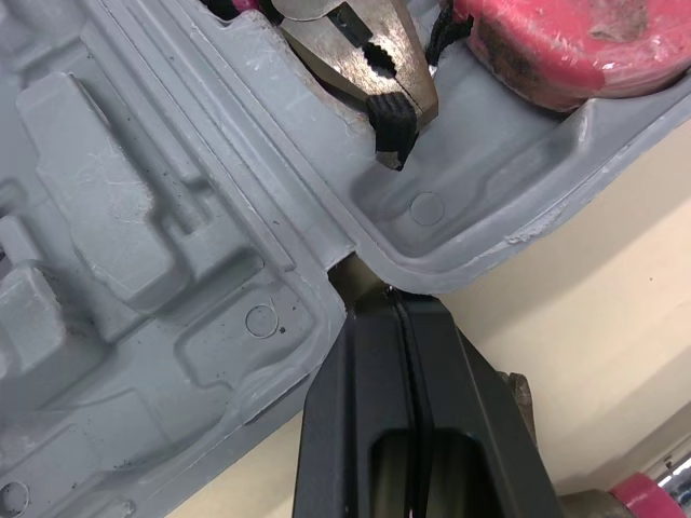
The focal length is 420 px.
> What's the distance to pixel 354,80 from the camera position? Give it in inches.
about 3.8 in
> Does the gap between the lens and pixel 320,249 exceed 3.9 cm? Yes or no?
yes
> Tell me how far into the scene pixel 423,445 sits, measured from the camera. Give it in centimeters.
about 6.0 cm
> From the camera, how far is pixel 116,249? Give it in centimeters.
about 9.6 cm
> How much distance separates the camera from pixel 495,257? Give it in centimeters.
about 8.4 cm
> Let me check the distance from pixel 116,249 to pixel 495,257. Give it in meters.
about 0.082 m
